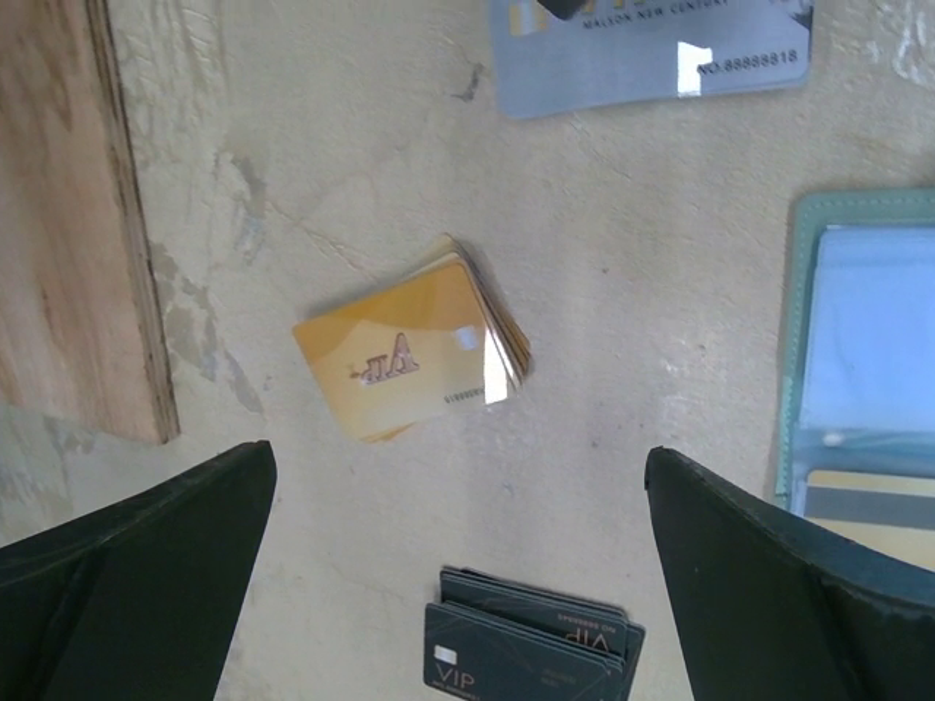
Tell the distance of the fingers tips to the silver card at (639, 50).
I estimate 4.9 in.
